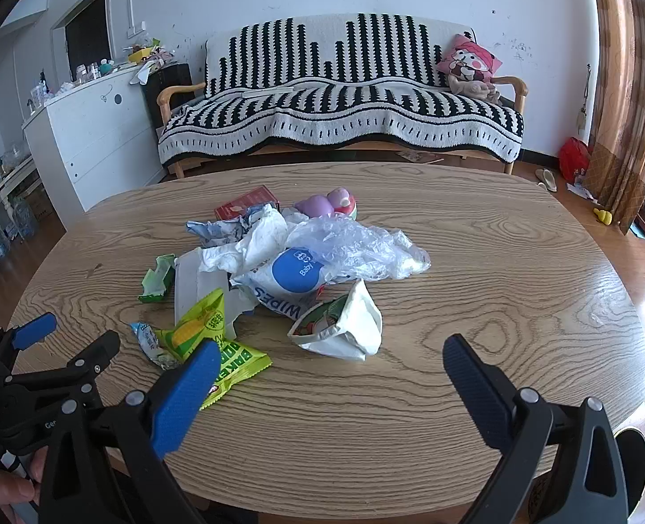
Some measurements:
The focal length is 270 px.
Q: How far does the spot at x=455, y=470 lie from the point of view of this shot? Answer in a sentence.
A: Looking through the camera, the spot at x=455, y=470 is about 146 millimetres away.
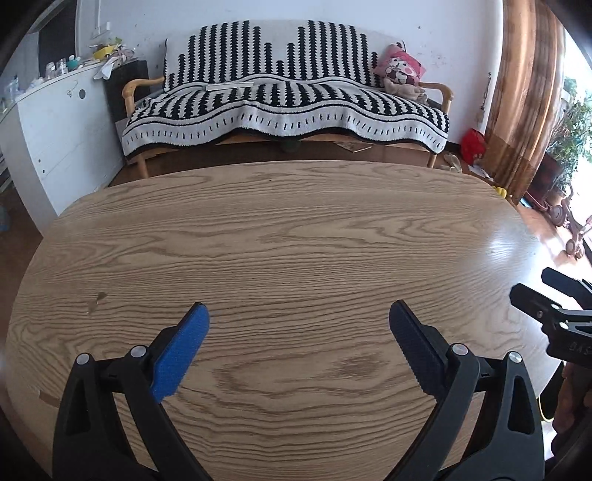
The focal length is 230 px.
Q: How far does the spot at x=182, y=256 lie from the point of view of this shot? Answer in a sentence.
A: Looking through the camera, the spot at x=182, y=256 is about 262 millimetres away.
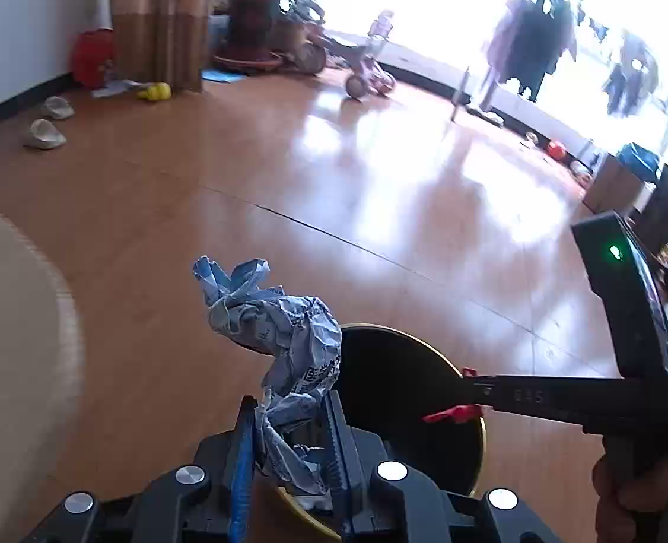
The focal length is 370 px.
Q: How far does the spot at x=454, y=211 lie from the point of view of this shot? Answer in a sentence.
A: Looking through the camera, the spot at x=454, y=211 is about 1219 millimetres away.
